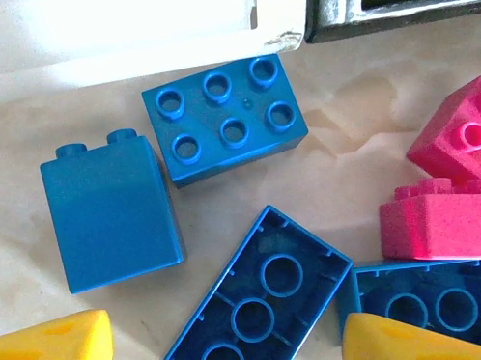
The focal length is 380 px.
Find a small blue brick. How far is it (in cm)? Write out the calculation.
Position in the image: (109, 204)
Edge pixels: (93, 150), (129, 277)
Apparent size = sqrt((129 - 93)**2 + (277 - 150)**2) = 132 px
Physical size ~ 3.8 cm
Depth = focal length * physical size / apparent size = 380 * 3.8 / 132 = 10.9 cm
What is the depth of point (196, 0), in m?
0.11
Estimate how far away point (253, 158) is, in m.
0.14
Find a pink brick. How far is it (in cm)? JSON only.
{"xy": [436, 219], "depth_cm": 11.0}
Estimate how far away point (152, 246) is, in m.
0.11
